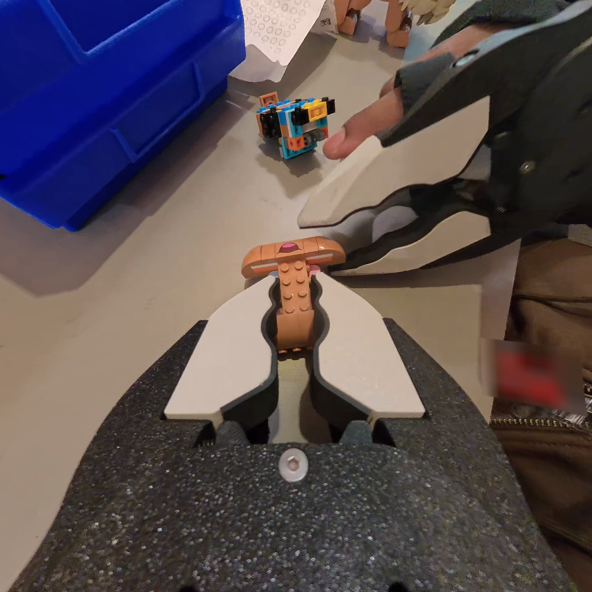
Determine the distance from the grey table seen at (96, 320) to the blue plastic bin seen at (112, 112). Give it in millimetres.
Answer:
119 mm
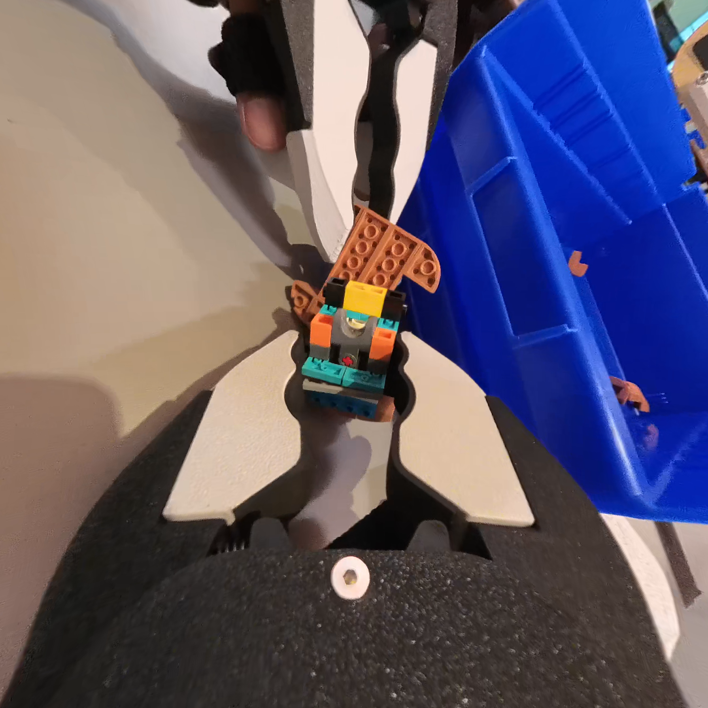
Determine the distance from the surface at (546, 272) to the multicoloured brick block seen at (347, 346). Give it in millimetres.
Answer:
82 mm
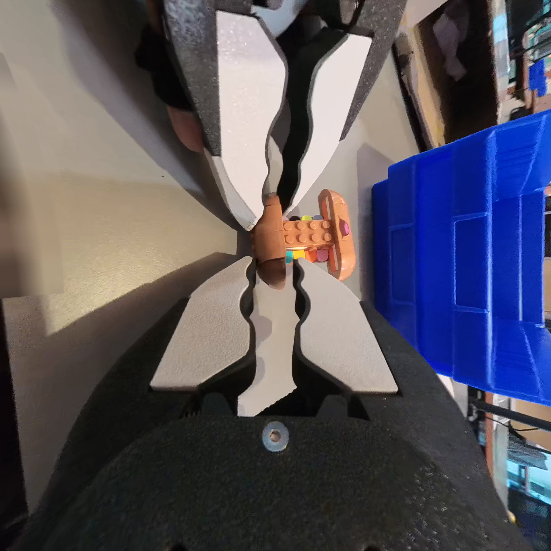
Determine the distance from the model seen at (307, 235) to the surface at (117, 264). Give it in millimetres.
Answer:
102 mm
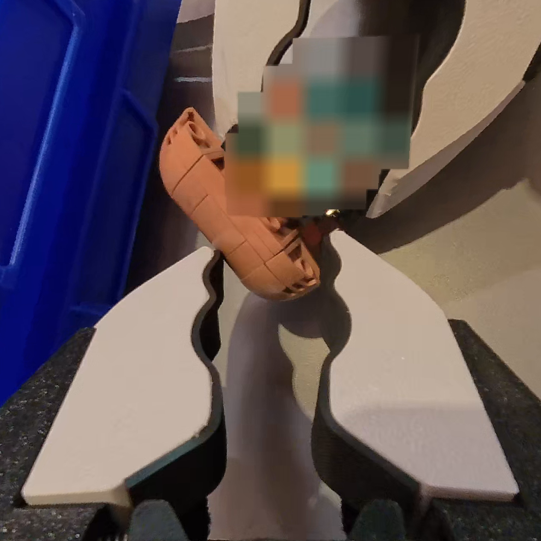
Determine the distance from the surface at (222, 374) to the surface at (186, 19). Give it in millimetres.
Answer:
168 mm
